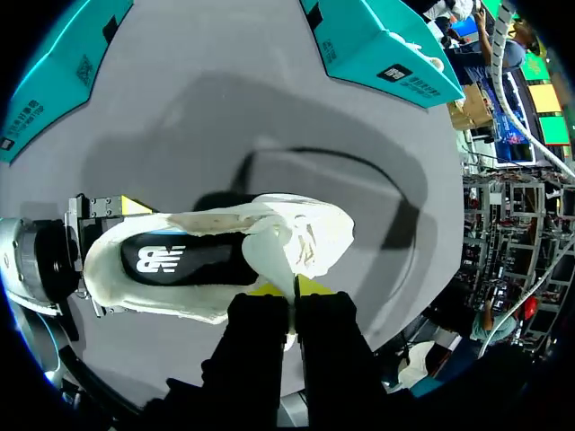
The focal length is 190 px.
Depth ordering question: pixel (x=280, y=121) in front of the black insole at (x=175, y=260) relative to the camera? No.
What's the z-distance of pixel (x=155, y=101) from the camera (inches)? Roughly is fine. 7 inches.
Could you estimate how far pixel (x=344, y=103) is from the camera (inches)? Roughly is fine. 11 inches.
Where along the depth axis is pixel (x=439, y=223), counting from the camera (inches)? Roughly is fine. 17 inches.
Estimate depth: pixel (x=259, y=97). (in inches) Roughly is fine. 9 inches.
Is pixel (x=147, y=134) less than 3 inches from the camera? No.
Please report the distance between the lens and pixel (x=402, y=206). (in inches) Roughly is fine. 13 inches.
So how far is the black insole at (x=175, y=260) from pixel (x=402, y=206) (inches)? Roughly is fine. 15 inches.
